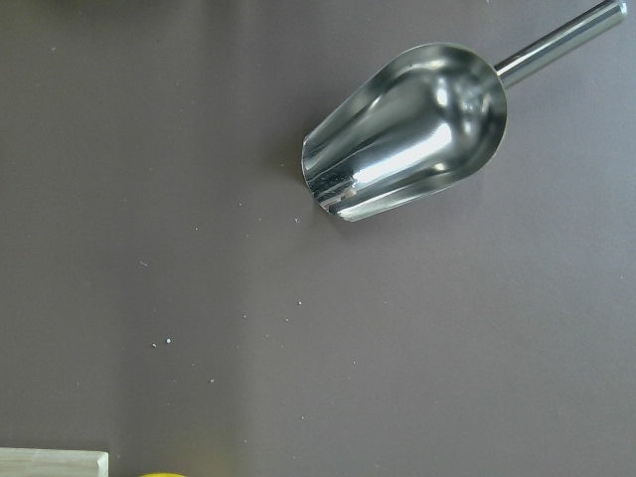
If I'm looking through this camera, how far away is the spot at <252, 281>? 347 mm, roughly.
Estimate how far from the lens the spot at <419, 287> is. Its depth is about 352 mm.
Estimate depth: the spot at <95, 50>. Around 344 mm.
Find the depth of the spot at <400, 128>. 327 mm from the camera.
distance camera the spot at <268, 97> The camera is 348 mm from the spot at <268, 97>.
Report the depth value at the spot at <267, 282>. The camera is 347 mm from the spot at <267, 282>.
Estimate the camera's range to the spot at <121, 332>. Close to 343 mm.
